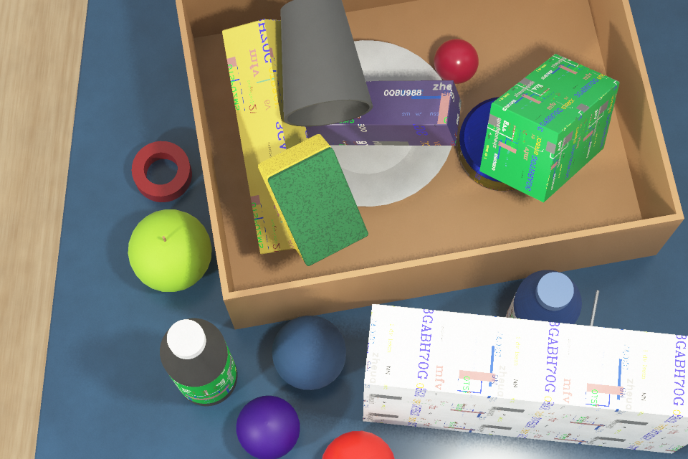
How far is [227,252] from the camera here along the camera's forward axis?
132.6 centimetres

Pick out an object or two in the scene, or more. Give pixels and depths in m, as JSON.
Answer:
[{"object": "ball", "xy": [268, 427], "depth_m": 1.243}, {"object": "cup", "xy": [320, 65], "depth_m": 1.224}]

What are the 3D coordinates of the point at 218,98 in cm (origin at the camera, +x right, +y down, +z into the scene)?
(-12.1, -12.7, 138.5)

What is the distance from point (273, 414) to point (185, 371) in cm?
10.9

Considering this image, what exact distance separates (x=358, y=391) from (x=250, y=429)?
116 mm

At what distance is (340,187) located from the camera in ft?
3.964

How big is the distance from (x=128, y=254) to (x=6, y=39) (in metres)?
1.007

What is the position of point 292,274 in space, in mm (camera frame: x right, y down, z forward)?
(-48, 42, 1336)

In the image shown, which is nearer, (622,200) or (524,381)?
(524,381)

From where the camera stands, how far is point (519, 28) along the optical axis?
1403mm

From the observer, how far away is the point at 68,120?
2.164m

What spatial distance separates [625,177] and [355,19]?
304 millimetres

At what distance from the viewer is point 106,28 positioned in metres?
1.410

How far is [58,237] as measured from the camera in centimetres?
211.4

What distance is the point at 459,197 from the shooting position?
1.356m

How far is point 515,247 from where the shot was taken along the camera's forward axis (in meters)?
1.220

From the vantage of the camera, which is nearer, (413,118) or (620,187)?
(413,118)

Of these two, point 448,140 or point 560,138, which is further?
point 448,140
